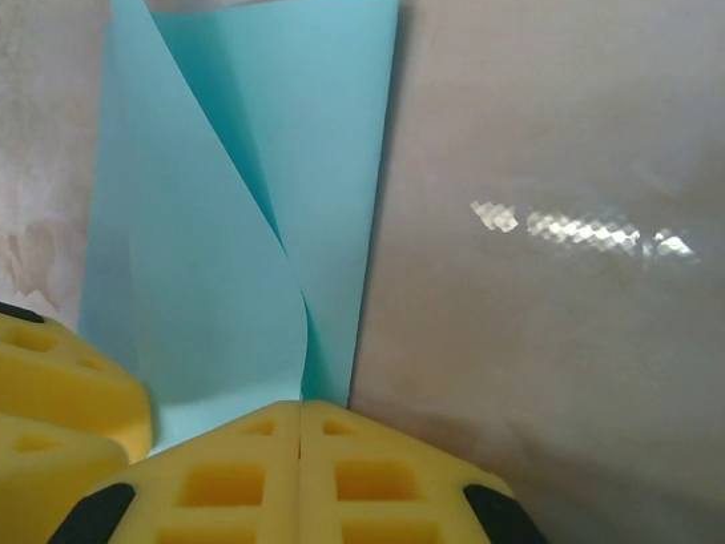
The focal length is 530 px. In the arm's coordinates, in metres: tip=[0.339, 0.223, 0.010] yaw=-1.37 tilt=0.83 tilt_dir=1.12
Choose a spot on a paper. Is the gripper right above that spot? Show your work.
Paper: at (241, 121)
Spot straight below the gripper: (315, 423)
Gap right in the picture ≈ -0.011 m
Gap up in the picture ≈ 0.056 m
Picture right, in the arm's axes = (cos(yaw), sin(yaw)) = (cos(-1.37), sin(-1.37)) = (0.199, -0.980)
Picture up, in the arm's axes = (-sin(yaw), cos(yaw)) = (0.980, 0.199)
Move = gap right · picture right + gap up · picture up = -0.011 · (0.199, -0.980) + 0.056 · (0.980, 0.199) = (0.053, 0.022) m
New position = tip + move = (0.339, 0.223) + (0.053, 0.022) = (0.392, 0.245) m
Distance to move = √(0.053² + 0.022²) = 0.057 m
Lined up (within 0.02 m)? 0.057 ≥ 0.02, so no
